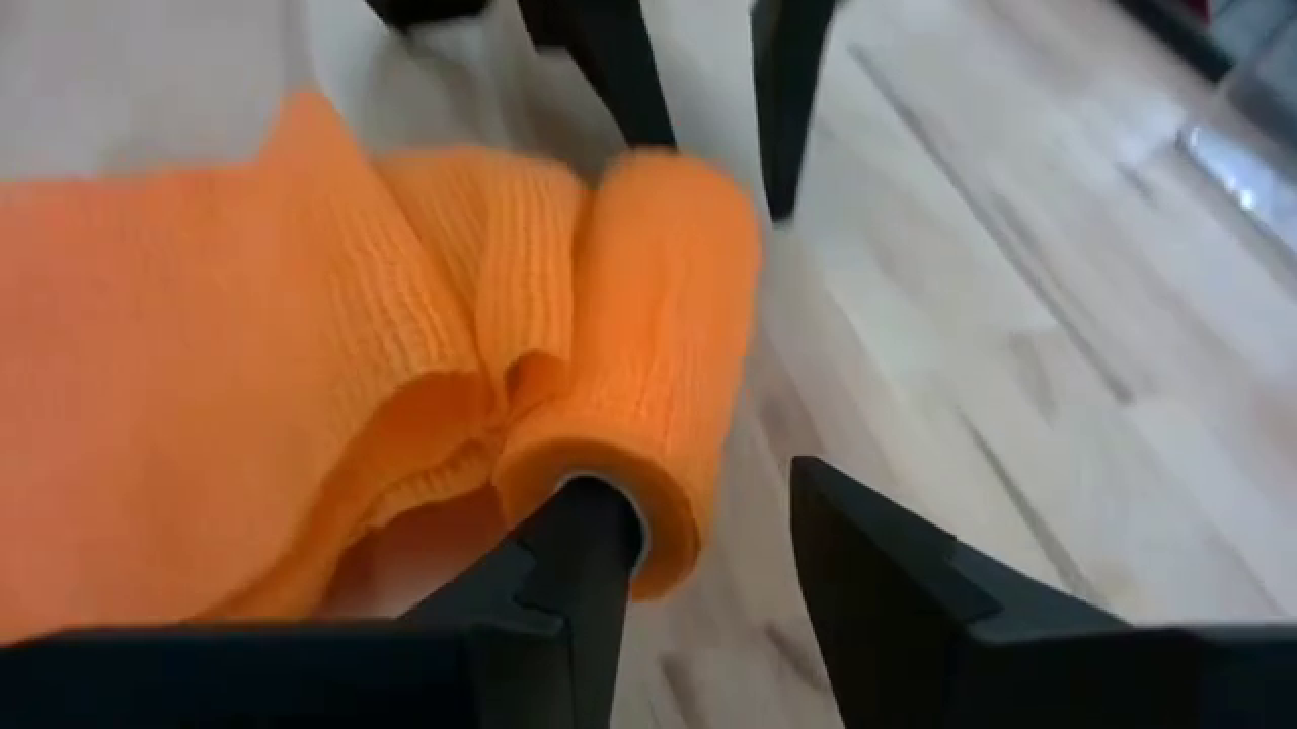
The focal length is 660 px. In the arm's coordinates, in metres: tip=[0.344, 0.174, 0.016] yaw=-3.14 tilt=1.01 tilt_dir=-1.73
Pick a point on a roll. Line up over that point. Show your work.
Roll: at (649, 304)
Going straight down, the gripper lands at: (666, 542)
Gap right in the picture ≈ -0.016 m
Gap up in the picture ≈ 0.022 m
Picture right, in the arm's axes = (cos(yaw), sin(yaw)) = (cos(-3.14), sin(-3.14)) = (-1.000, -0.002)
Picture up, in the arm's axes = (-sin(yaw), cos(yaw)) = (0.002, -1.000)
Move = gap right × picture right + gap up × picture up = -0.016 × (-1.000, -0.002) + 0.022 × (0.002, -1.000) = (0.016, -0.022) m
Target = tip + move = (0.344, 0.174) + (0.016, -0.022) = (0.360, 0.152) m
Distance to move = √(0.016² + (-0.022)²) = 0.027 m
Lined up already (within 0.02 m)? 0.027 ≥ 0.02, so no
